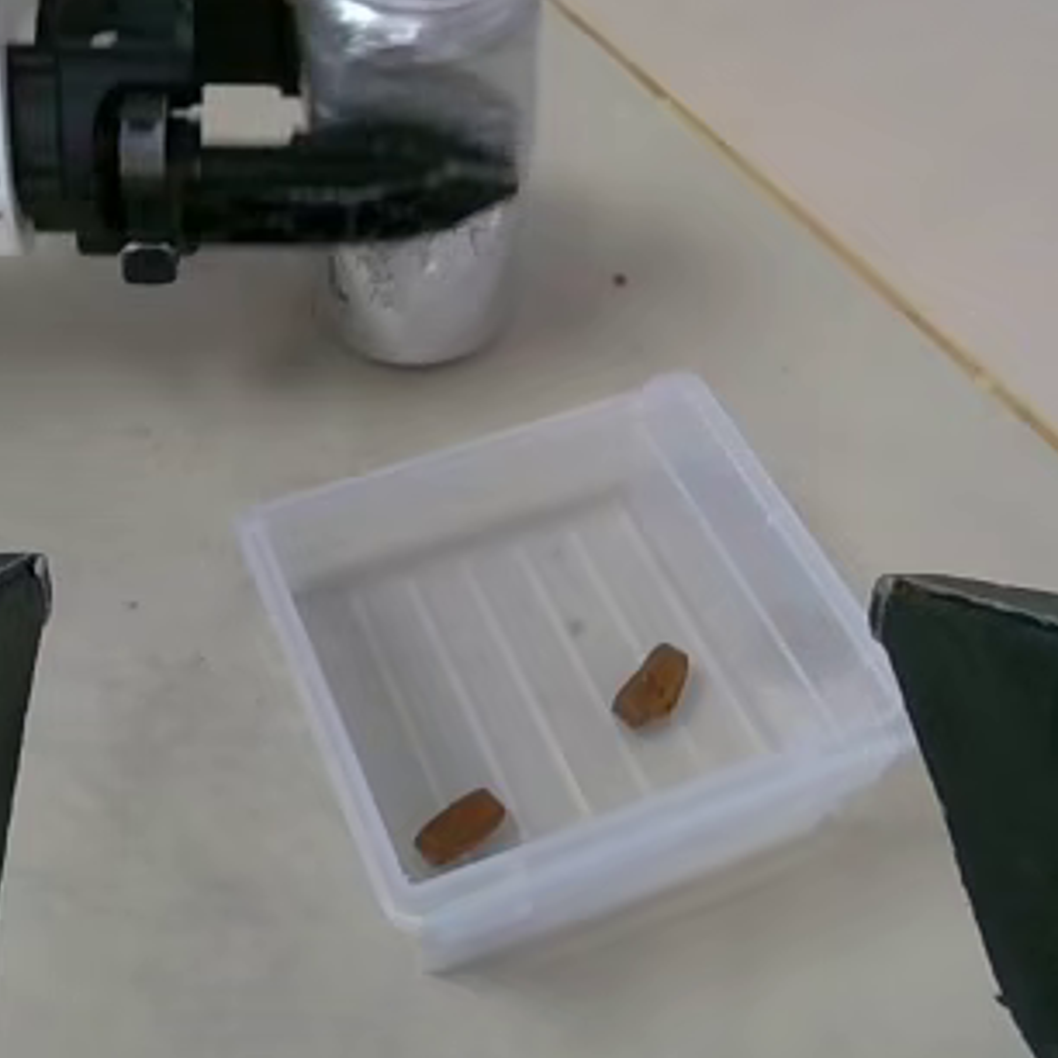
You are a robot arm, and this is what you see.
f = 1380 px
[request] Please report the distance between the lens and the box near (471, 596).
[reply] around 298 mm
[request] Give me the width of the box near (471, 596), please.
[reply] around 111 mm
